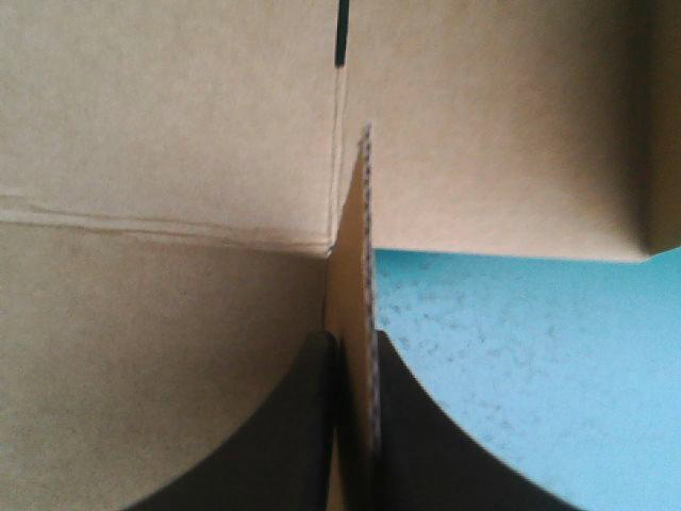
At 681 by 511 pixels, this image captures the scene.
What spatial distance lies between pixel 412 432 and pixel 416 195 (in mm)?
153

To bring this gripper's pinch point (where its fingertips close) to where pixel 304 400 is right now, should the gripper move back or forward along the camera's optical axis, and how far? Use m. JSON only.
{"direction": "back", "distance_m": 0.035}

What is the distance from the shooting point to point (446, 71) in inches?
9.32

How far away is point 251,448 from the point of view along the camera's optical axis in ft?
0.242

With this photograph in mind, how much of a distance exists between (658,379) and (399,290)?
14.5cm

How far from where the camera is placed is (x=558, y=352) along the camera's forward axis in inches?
9.48

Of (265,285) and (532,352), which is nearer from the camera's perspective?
(265,285)

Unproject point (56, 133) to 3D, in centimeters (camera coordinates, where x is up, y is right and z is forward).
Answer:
(3.3, -9.7, 18.2)

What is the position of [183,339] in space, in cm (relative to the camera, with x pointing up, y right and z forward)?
(-3.8, -5.5, 18.7)

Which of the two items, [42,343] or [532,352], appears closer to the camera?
[42,343]

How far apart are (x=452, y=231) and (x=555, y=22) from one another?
0.121 metres

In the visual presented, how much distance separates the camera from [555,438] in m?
0.235

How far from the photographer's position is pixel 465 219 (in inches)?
9.02

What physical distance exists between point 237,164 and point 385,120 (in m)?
0.066

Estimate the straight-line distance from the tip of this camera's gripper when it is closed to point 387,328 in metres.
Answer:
0.094

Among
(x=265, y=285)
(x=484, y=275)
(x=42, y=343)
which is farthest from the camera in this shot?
(x=484, y=275)

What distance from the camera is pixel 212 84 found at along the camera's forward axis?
0.202 meters

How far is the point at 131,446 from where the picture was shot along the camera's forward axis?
0.580 ft

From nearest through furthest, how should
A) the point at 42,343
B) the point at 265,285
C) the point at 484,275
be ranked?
1. the point at 42,343
2. the point at 265,285
3. the point at 484,275

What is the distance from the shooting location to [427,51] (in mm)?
235

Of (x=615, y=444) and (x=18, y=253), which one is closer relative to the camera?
(x=18, y=253)

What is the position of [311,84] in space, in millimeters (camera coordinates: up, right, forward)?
(60, -12, 216)

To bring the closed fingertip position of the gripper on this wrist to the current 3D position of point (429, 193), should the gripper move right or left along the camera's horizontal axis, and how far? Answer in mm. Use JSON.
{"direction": "right", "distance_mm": 37}

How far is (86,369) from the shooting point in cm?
17.5

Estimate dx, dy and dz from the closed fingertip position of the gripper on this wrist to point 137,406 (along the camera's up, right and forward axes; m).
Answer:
(-0.027, -0.069, 0.057)

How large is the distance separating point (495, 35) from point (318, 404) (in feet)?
0.703

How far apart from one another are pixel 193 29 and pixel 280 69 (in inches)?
1.41
